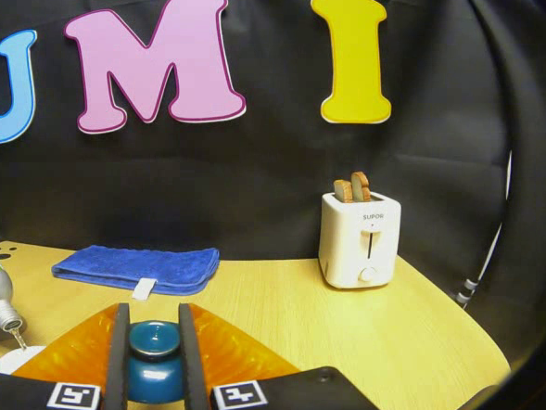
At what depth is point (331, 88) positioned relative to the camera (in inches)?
21.95

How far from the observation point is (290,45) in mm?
529

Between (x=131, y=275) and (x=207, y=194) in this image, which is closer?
(x=131, y=275)

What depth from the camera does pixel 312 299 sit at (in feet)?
1.626

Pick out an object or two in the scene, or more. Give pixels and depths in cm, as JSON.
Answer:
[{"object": "teacup lid", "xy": [153, 351], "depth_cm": 9.6}]

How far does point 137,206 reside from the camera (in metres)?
0.644

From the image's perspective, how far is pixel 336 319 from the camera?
16.62 inches

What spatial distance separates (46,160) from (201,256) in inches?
19.04

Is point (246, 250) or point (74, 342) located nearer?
point (74, 342)

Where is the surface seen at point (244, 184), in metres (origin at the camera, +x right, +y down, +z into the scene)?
(-0.061, -0.050, 0.637)

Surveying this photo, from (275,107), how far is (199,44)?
0.214 m

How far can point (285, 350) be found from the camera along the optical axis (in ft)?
1.157

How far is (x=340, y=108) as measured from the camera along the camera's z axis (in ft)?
1.865

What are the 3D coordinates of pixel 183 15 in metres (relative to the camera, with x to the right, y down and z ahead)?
(-0.150, -0.457, 0.496)

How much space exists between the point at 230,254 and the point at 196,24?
0.592 meters

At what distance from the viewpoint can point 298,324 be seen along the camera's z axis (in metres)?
0.418

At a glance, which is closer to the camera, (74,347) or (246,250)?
(74,347)

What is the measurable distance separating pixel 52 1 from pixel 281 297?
969 mm
